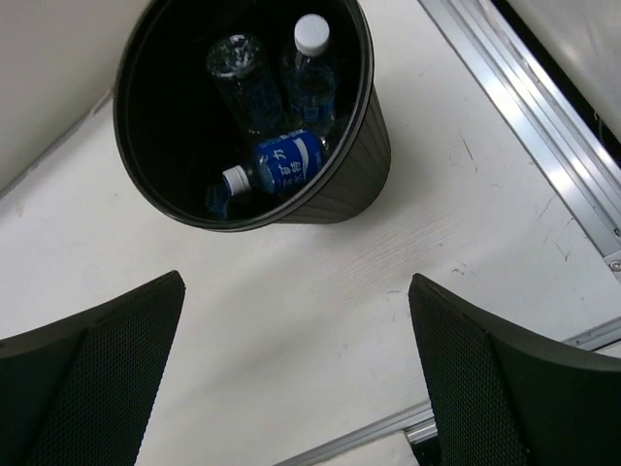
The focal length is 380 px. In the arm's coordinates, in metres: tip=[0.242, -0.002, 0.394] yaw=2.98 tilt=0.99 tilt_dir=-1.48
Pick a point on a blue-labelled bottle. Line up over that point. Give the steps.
Blue-labelled bottle: at (285, 162)
Where the gripper would land: (409, 267)
Gap right in the image ≈ -0.133 m
Gap up in the image ≈ 0.125 m
Image right, in the arm's axes = (cos(yaw), sin(yaw)) = (cos(2.98), sin(2.98)) = (-0.987, 0.161)
Image up, in the arm's axes = (-sin(yaw), cos(yaw)) = (-0.161, -0.987)
Move = gap right * image right + gap up * image up = -0.133 * (-0.987, 0.161) + 0.125 * (-0.161, -0.987) = (0.111, -0.145) m
Goal = tip + move = (0.242, -0.002) + (0.111, -0.145) = (0.353, -0.147) m
Distance to move = sqrt(0.111^2 + (-0.145)^2) = 0.183 m
Lined up to begin with (within 0.02 m)? 0.183 >= 0.02, so no
